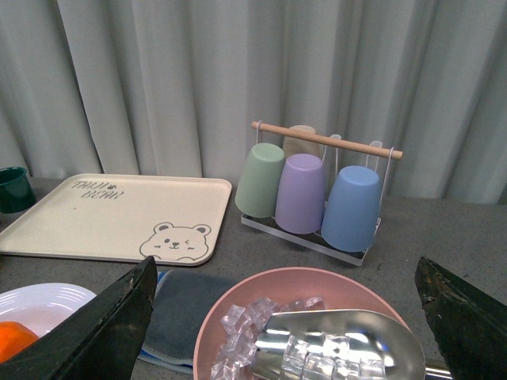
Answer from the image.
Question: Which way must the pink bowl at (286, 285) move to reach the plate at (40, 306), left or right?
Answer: left

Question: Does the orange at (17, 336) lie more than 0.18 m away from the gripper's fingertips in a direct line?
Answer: yes

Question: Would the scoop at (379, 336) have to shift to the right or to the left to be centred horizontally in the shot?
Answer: left

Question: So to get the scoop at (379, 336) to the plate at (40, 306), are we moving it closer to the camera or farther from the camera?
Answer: farther

